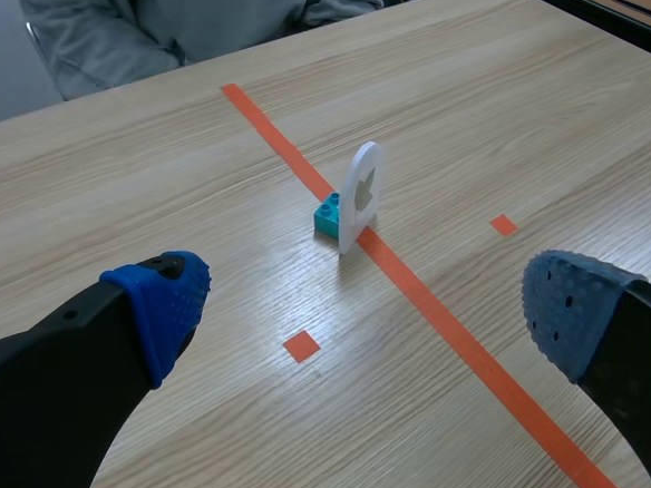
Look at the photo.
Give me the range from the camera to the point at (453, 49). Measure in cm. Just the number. 58.1
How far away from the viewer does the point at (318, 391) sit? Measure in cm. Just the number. 30.0
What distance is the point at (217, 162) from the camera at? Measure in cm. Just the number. 44.1
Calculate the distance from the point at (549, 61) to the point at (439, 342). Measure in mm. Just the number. 447
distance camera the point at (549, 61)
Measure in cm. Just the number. 56.8
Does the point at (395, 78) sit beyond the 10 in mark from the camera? Yes
